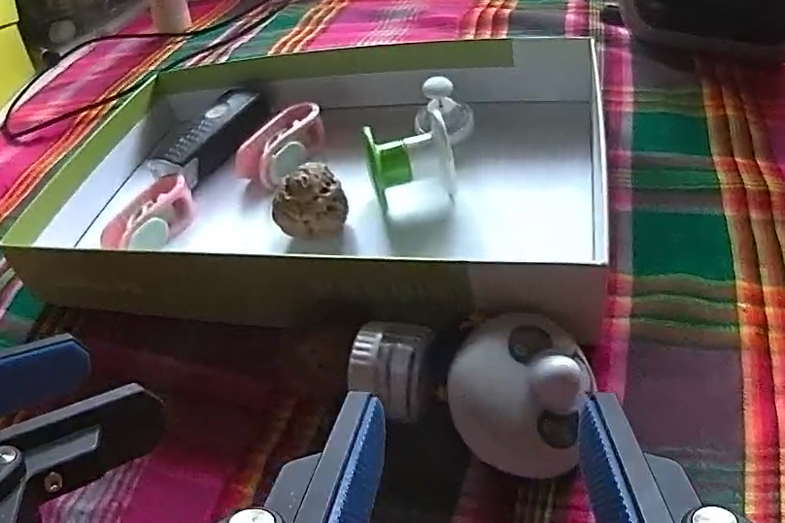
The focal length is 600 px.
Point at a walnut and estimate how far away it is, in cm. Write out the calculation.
Position in the image: (310, 206)
Opposite edges: (310, 162), (310, 238)
Size in pixels = 238 - 162 = 76 px
Physical size ≈ 2.8 cm
Depth = focal length * physical size / size in pixels = 600 * 2.8 / 76 = 22.1 cm
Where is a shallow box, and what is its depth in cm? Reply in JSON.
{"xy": [526, 227], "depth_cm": 21.7}
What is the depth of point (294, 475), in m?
0.091
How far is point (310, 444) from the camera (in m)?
0.163
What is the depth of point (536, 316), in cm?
16.3
